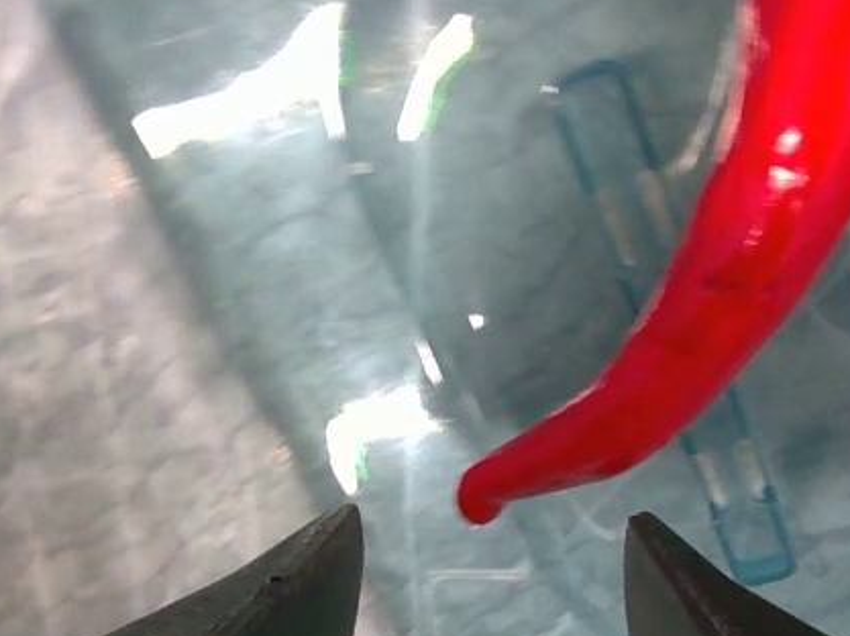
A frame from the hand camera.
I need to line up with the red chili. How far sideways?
44 mm right
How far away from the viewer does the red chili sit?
approximately 96 mm
